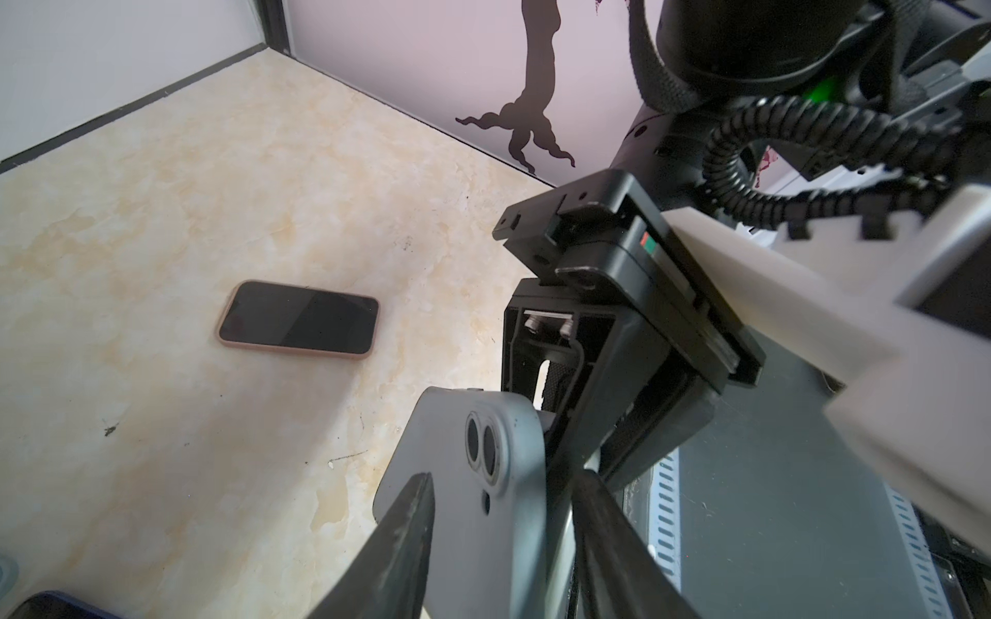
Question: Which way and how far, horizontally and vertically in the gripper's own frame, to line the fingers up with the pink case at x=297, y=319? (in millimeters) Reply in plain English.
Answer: Shift 219 mm to the left and 105 mm down.

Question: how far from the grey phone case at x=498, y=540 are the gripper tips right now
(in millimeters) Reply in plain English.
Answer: 13 mm, roughly.

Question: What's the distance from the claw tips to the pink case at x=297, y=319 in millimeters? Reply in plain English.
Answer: It measures 363 mm.

